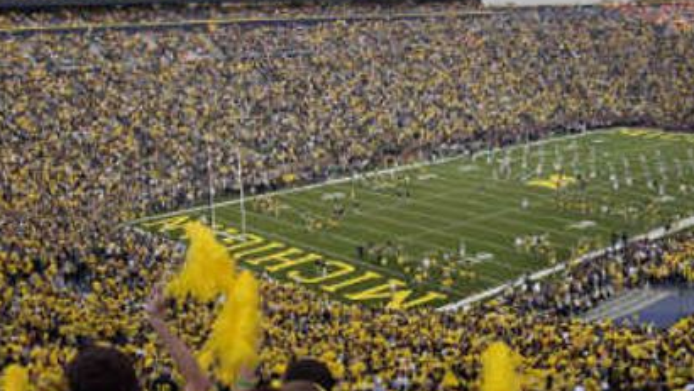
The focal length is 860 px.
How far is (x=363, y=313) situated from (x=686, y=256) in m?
11.1

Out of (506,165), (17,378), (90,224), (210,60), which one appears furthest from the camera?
(210,60)

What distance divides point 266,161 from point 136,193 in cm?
782

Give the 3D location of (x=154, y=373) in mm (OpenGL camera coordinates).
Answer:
(-3038, -2827, -13684)

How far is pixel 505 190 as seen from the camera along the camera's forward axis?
39.0m

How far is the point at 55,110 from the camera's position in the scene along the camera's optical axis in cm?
4186

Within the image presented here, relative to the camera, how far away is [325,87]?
53.6 metres

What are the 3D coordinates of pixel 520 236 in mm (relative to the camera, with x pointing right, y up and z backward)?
(6575, -1539, -32038)

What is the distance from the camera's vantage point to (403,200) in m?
37.7

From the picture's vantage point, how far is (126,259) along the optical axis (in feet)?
88.8

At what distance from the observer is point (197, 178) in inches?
1595

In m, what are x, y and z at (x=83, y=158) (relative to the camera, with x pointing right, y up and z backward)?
(-11.58, 1.61, -38.70)

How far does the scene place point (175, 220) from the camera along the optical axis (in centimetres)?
3568

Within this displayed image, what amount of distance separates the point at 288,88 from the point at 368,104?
4.89m

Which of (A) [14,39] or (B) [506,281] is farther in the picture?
(A) [14,39]

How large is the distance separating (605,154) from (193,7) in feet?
116

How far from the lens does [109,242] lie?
28384 millimetres

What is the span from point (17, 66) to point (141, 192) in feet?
40.8

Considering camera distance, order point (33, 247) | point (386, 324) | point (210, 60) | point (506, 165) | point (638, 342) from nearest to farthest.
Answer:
point (638, 342), point (386, 324), point (33, 247), point (506, 165), point (210, 60)

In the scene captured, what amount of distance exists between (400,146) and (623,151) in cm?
1257

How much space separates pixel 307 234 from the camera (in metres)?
33.2

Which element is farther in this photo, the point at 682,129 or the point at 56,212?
the point at 682,129

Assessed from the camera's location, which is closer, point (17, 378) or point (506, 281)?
point (17, 378)
